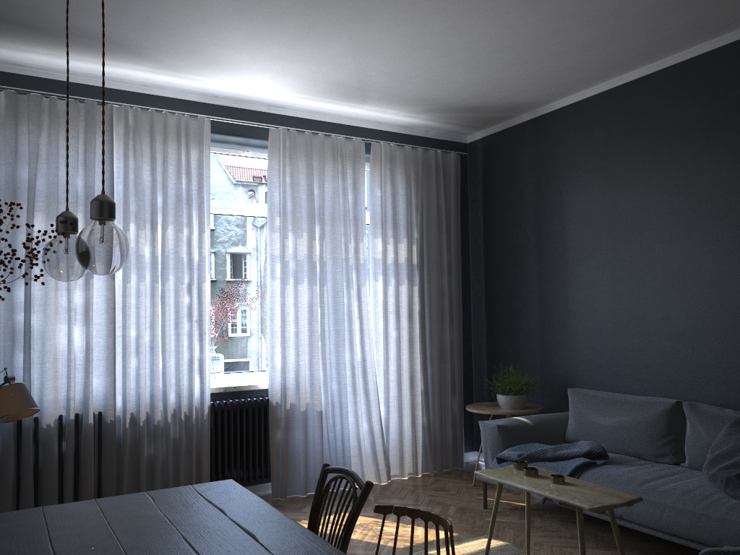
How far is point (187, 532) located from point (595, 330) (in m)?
3.66

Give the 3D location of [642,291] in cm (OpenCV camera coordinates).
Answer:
(187, 3, 439)

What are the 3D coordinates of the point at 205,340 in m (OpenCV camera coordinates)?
(-1.15, 0.37, 4.48)

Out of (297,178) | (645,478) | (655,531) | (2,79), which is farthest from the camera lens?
(297,178)

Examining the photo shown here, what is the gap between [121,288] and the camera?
4.25m

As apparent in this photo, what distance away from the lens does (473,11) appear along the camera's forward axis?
3.53m

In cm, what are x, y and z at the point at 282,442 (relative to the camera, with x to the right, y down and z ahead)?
(-64, 114, 474)

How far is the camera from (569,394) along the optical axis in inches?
178

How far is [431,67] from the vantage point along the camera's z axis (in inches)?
170

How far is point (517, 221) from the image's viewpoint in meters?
5.45

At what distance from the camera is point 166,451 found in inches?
169

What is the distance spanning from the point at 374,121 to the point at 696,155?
8.33 ft

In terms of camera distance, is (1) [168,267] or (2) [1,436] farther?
(1) [168,267]

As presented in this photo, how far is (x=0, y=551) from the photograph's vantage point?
1.70m

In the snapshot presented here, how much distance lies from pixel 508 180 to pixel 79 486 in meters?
4.04

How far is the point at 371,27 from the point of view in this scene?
12.1 ft

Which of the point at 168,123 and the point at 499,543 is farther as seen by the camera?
the point at 168,123

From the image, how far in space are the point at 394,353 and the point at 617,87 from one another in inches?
103

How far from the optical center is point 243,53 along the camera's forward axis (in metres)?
4.03

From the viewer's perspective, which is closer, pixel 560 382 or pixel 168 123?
pixel 168 123

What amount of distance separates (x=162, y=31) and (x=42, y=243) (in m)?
1.53

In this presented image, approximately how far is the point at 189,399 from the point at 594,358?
2930 mm

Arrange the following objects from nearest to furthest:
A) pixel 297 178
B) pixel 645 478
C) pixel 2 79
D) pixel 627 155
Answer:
pixel 645 478 < pixel 2 79 < pixel 627 155 < pixel 297 178
